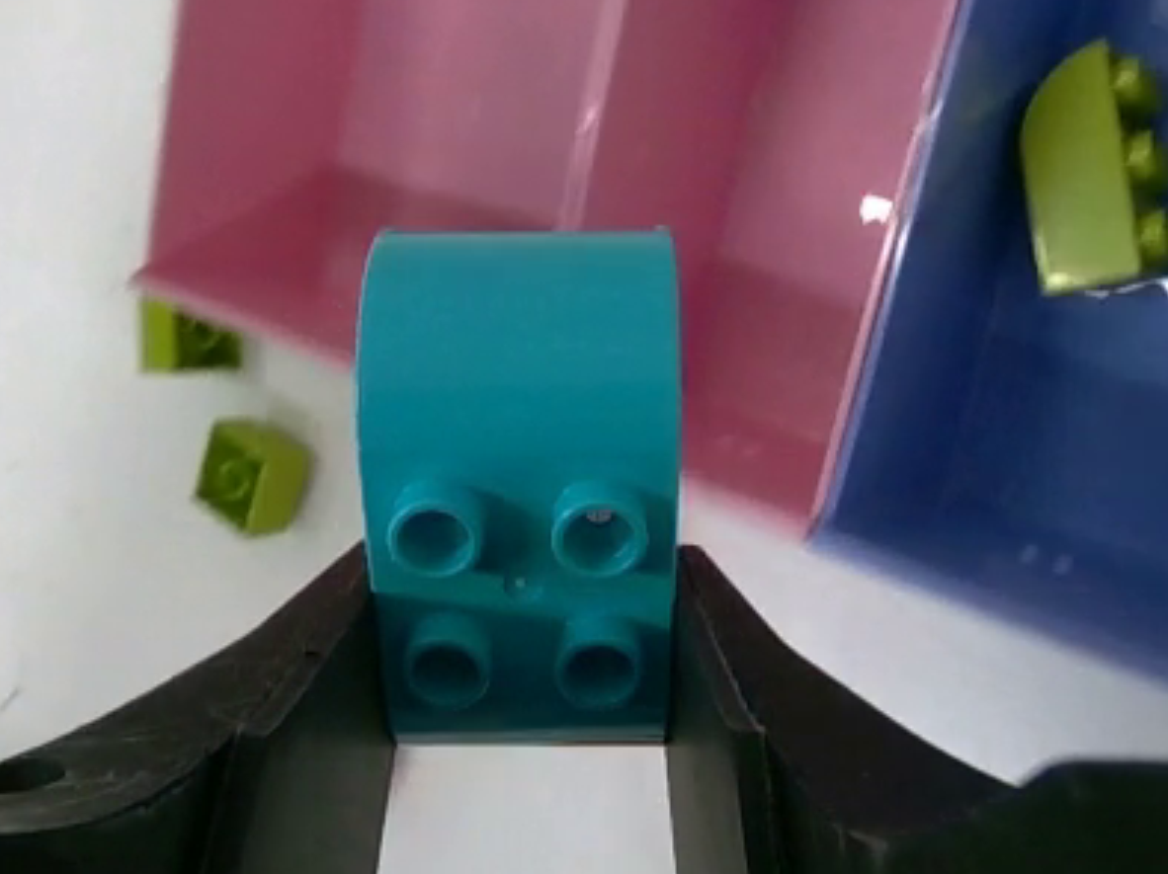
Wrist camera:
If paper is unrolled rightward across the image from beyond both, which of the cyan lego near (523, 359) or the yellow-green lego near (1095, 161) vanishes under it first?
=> The cyan lego.
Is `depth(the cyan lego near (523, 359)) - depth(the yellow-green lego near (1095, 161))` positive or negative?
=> Negative.
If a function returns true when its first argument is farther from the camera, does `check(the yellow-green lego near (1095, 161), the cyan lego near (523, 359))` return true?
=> Yes.
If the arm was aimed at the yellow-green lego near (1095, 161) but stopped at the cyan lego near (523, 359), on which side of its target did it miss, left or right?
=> Left.
